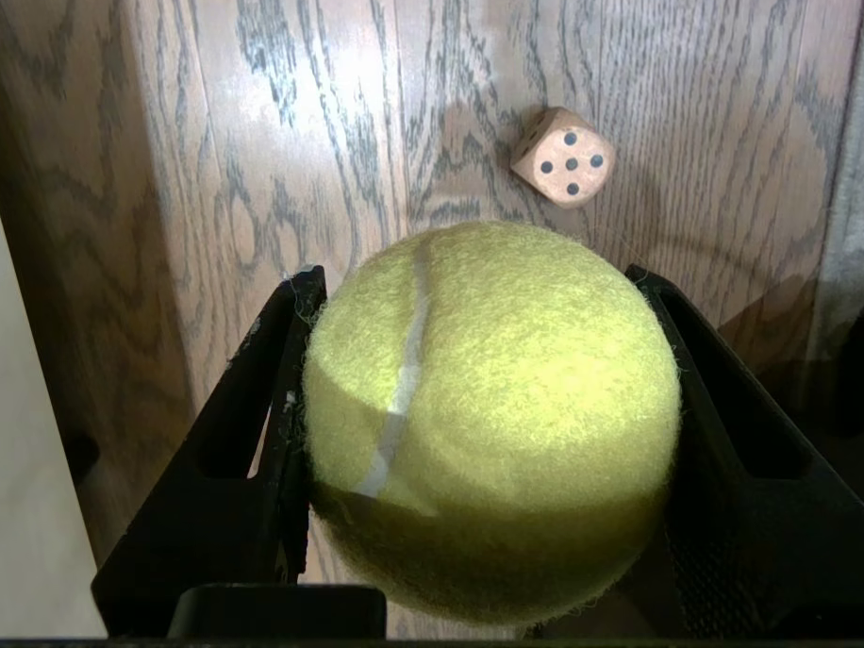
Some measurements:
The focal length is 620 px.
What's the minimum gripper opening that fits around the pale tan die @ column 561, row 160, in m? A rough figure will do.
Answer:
0.06 m wide.
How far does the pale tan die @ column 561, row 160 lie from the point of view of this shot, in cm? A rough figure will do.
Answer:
37 cm or so.
